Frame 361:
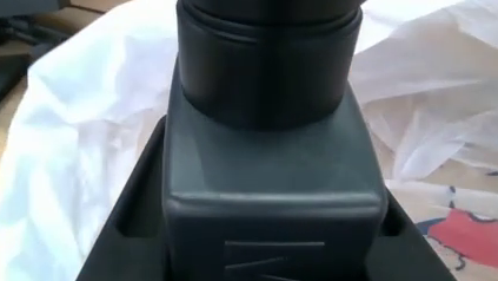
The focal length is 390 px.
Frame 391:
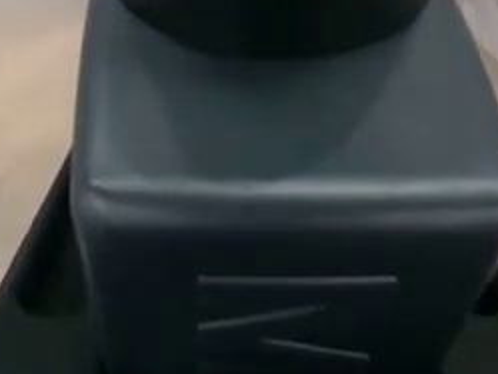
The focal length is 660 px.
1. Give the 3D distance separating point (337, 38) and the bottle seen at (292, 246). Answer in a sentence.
distance from point (337, 38) to the bottle seen at (292, 246) is roughly 21 millimetres
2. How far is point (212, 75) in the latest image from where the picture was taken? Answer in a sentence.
The camera sees point (212, 75) in the latest image at a depth of 61 millimetres.
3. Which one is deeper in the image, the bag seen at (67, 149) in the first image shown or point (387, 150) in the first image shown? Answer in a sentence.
Seen from the camera, of point (387, 150) in the first image shown and the bag seen at (67, 149) in the first image shown the further one is point (387, 150) in the first image shown.
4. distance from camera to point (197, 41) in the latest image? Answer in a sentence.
The camera depth at point (197, 41) in the latest image is 62 millimetres.
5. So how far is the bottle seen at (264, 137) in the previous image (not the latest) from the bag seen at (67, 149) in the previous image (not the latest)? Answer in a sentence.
The direct distance between the bottle seen at (264, 137) in the previous image (not the latest) and the bag seen at (67, 149) in the previous image (not the latest) works out to 88 millimetres.
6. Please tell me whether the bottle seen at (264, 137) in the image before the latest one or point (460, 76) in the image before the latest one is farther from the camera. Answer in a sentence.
Measured from the camera, the farther of the bottle seen at (264, 137) in the image before the latest one and point (460, 76) in the image before the latest one is point (460, 76) in the image before the latest one.
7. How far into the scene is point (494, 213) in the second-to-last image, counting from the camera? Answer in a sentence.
Relative to the camera, point (494, 213) in the second-to-last image sits at a depth of 232 millimetres.
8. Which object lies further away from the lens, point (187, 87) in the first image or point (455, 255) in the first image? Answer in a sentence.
Comparing how far point (187, 87) in the first image and point (455, 255) in the first image are from the camera, the farther is point (455, 255) in the first image.
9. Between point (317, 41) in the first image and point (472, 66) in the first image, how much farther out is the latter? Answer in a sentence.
Along the optical axis, point (472, 66) in the first image is offset behind point (317, 41) in the first image by 153 millimetres.
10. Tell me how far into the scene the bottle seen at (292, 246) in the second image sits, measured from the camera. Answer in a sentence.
From where the picture was taken, the bottle seen at (292, 246) in the second image is about 56 millimetres away.
